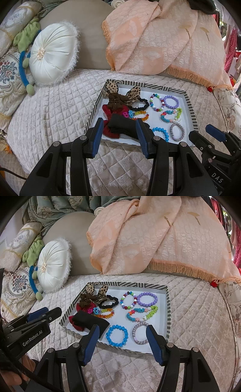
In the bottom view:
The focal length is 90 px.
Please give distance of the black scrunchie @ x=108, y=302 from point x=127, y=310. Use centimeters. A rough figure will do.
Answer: The direct distance between the black scrunchie @ x=108, y=302 and point x=127, y=310 works out to 8 centimeters.
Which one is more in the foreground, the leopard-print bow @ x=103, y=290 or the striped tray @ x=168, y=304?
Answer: When the leopard-print bow @ x=103, y=290 and the striped tray @ x=168, y=304 are compared by distance to the camera, the closer is the striped tray.
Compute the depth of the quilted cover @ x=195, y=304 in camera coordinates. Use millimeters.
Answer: From the lens, the quilted cover @ x=195, y=304 is about 251 millimeters away.
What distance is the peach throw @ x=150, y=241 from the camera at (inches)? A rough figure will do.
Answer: The distance between the lens and the peach throw @ x=150, y=241 is 12 inches.
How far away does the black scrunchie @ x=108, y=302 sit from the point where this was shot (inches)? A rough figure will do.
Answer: In camera coordinates, the black scrunchie @ x=108, y=302 has a depth of 13 inches.
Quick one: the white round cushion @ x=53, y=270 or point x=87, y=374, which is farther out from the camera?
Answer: Measured from the camera, the farther of point x=87, y=374 and the white round cushion @ x=53, y=270 is the white round cushion @ x=53, y=270.
